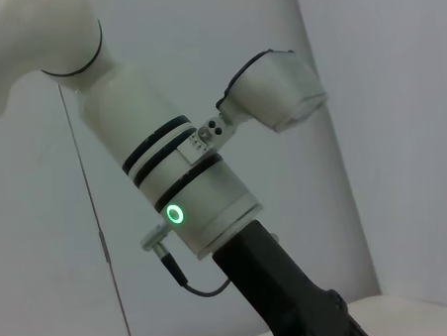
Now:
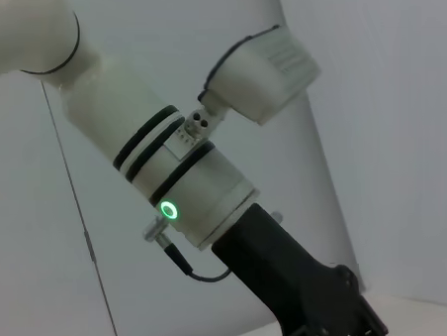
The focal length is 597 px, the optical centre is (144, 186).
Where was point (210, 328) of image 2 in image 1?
[223, 330]
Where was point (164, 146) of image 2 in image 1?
[177, 150]
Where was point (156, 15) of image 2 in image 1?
[173, 17]
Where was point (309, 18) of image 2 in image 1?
[326, 20]
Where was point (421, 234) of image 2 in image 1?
[438, 239]
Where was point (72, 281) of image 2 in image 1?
[87, 281]
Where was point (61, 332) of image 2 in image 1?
[75, 332]
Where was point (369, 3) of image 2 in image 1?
[388, 6]
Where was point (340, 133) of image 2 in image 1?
[357, 136]
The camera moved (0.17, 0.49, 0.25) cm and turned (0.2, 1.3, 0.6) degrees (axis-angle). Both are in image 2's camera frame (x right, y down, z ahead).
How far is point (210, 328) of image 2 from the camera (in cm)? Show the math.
In image 1: (223, 330)
Lens distortion: small
With the camera's turn undone = (223, 330) rotated by (-0.2, -1.3, -0.6) degrees = (211, 331)
Shift in y = 331 - 328 = 3 px, too small to triangulate
Depth: about 86.3 cm
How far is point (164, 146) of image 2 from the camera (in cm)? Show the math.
In image 1: (177, 150)
Lens distortion: small
With the camera's turn undone = (177, 150) rotated by (-0.2, -1.3, -0.6) degrees = (163, 152)
Shift in y = 152 - 146 = 6 px, too small to triangulate
Depth: about 41.5 cm
